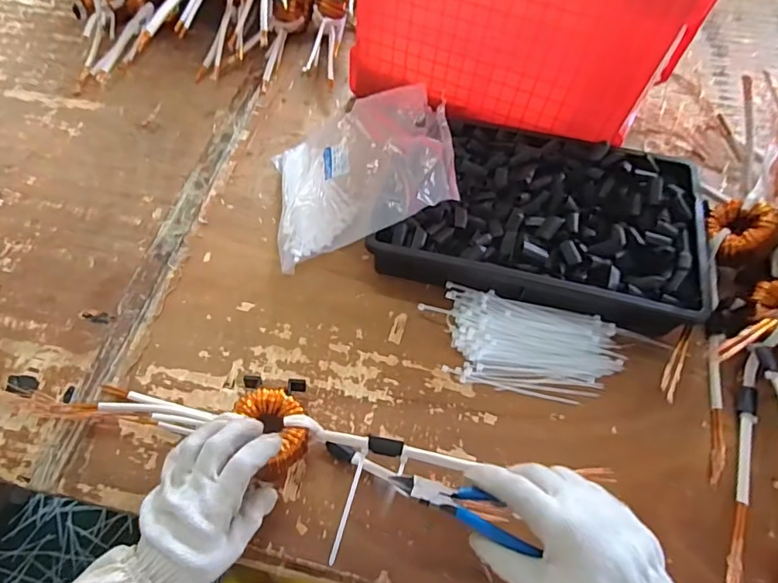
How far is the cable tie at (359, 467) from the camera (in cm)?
42.1
